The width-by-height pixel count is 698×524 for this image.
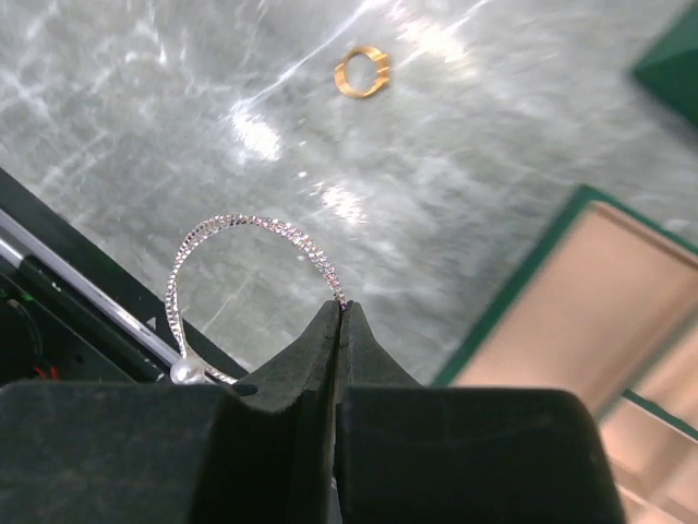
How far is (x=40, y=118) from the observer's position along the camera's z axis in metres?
0.243

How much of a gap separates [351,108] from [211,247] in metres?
0.110

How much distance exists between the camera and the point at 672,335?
7.19 inches

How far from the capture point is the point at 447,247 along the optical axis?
0.702ft

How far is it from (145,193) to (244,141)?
0.228 feet

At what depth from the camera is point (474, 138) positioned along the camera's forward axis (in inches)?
7.78

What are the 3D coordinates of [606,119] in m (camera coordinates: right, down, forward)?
(0.108, -0.061, 0.185)

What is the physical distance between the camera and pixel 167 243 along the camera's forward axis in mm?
248

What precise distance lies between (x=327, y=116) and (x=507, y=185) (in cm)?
9.2

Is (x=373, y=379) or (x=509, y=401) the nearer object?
(x=509, y=401)

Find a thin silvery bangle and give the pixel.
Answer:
(253, 224)

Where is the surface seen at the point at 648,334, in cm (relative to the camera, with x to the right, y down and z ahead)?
(13.3, 3.4, 19.5)

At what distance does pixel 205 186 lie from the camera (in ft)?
0.764

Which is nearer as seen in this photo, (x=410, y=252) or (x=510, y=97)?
(x=510, y=97)

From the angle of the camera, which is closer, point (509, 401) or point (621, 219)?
point (509, 401)

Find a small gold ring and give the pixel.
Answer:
(360, 73)

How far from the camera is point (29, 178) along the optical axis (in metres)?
0.256

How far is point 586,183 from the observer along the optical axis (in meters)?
0.193
